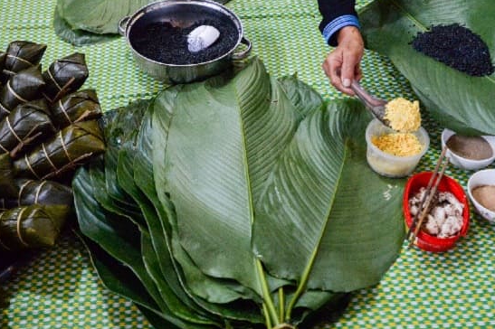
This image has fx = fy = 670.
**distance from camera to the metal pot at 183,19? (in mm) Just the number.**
1384

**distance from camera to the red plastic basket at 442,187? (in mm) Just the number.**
1099

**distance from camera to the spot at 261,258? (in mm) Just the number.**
977

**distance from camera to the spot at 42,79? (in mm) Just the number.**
1165

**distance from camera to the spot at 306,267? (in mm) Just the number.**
978

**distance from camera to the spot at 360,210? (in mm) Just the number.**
1057

